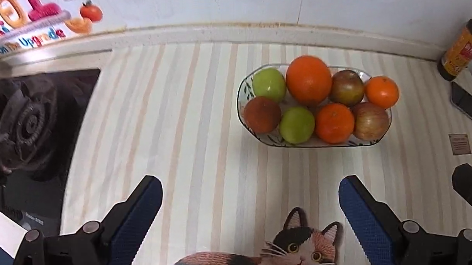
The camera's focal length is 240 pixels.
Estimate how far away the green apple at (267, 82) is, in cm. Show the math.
Actual span ≈ 5.6 cm
Edges: (253, 78), (286, 88)
Span in pixels = √((286 − 253)² + (88 − 78)²) = 34 px
Distance = focal length × actual span / span in pixels = 240 × 5.6 / 34 = 39.5 cm
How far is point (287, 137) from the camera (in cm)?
34.0
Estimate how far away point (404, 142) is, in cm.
37.5
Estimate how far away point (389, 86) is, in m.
0.35
